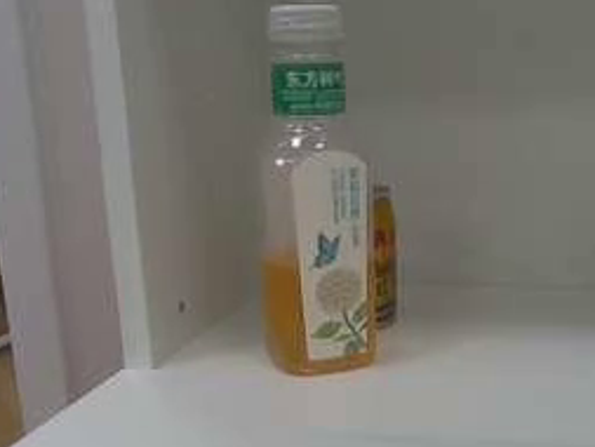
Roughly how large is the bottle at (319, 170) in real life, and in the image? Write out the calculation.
True size ≈ 20.2 cm
Edge pixels: (319, 5), (319, 372)
Size in the image = 372 - 5 = 367 px
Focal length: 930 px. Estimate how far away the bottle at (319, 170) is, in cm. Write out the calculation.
Distance = focal length × true size / size in the image = 930 × 20.2 / 367 = 51.2 cm
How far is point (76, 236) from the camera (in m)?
0.81
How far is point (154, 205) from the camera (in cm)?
54.5
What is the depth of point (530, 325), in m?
0.64
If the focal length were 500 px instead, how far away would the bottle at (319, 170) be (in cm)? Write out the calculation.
Distance = focal length × true size / size in the image = 500 × 20.2 / 367 = 27.5 cm
